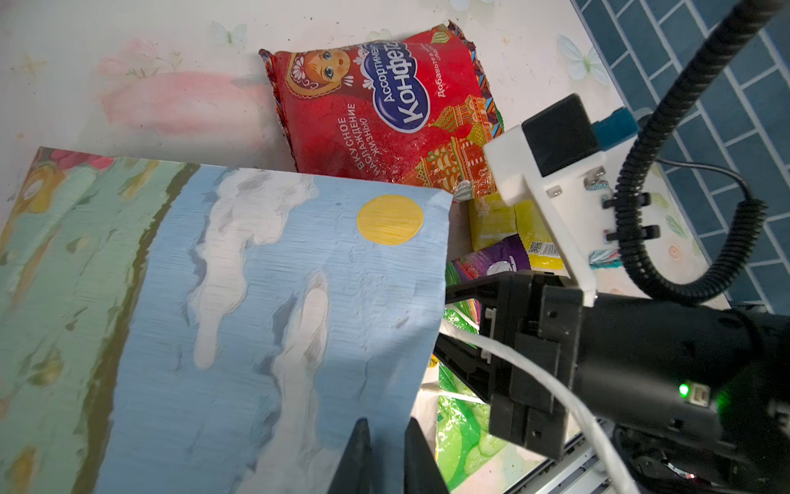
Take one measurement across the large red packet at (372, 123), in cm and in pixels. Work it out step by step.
Actual size ≈ 22.8 cm
Edge pixels: (286, 136), (494, 105)
Apparent size = √((494 − 286)² + (136 − 105)²) = 210 px
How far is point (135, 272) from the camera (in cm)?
13.2
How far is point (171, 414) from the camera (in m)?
0.110
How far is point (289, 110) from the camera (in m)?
0.278
